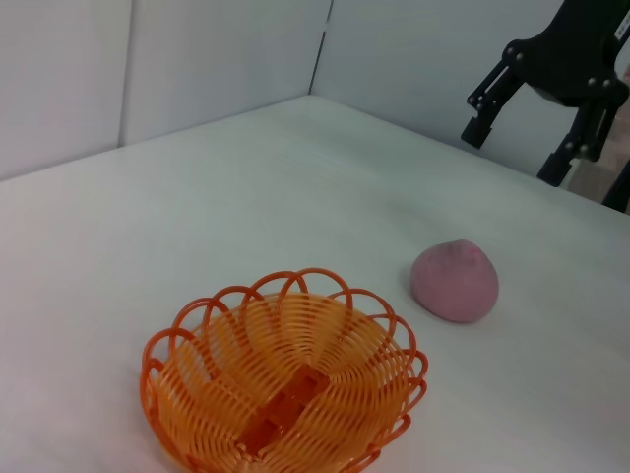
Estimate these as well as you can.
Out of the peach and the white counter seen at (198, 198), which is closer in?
The peach
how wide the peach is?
Approximately 0.062 metres
